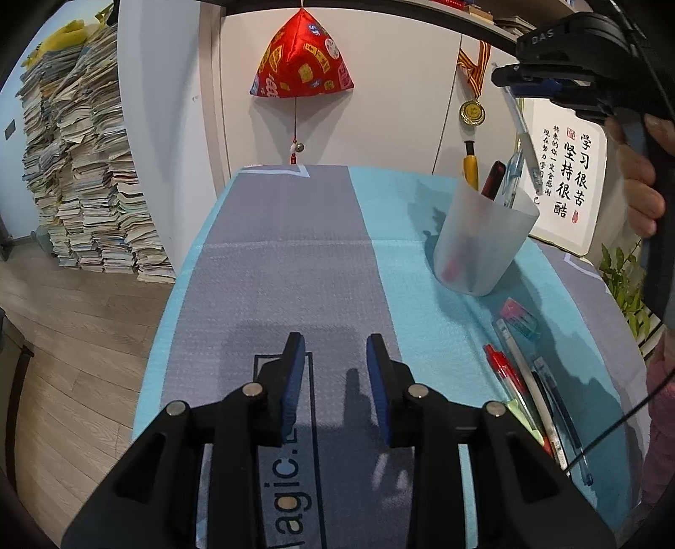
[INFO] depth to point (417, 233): 27 centimetres.
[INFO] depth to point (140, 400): 12 centimetres.
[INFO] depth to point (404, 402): 7 centimetres.
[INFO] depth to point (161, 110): 38 centimetres.
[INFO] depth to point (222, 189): 59 centimetres.
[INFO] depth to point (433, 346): 18 centimetres.
